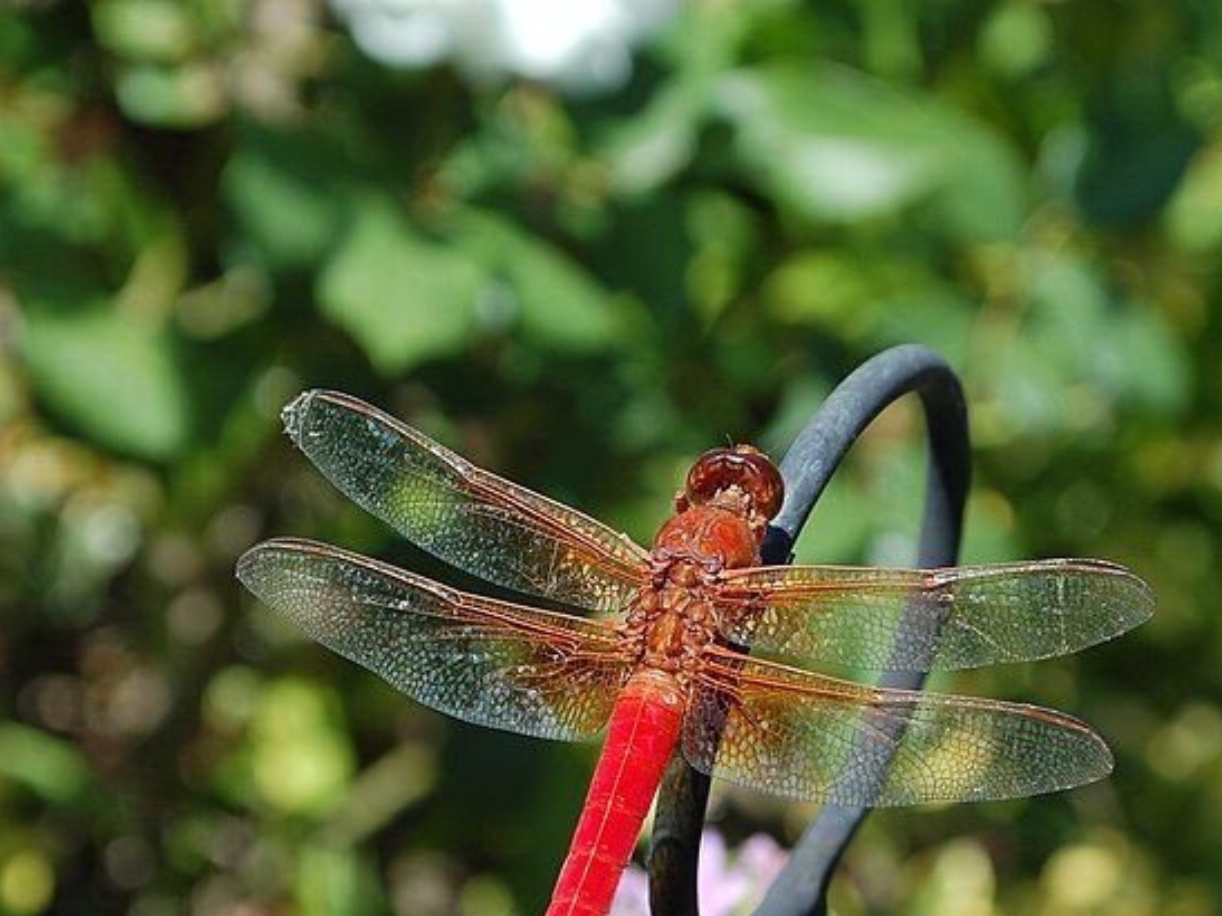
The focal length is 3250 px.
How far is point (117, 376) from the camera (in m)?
0.446
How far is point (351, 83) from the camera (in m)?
0.459
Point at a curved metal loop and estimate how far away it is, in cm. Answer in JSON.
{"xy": [780, 539], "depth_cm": 28.8}
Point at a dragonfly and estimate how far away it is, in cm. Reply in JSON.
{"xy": [680, 646], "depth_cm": 29.3}
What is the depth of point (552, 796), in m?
0.486
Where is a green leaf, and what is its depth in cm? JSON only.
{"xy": [870, 150], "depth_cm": 45.2}
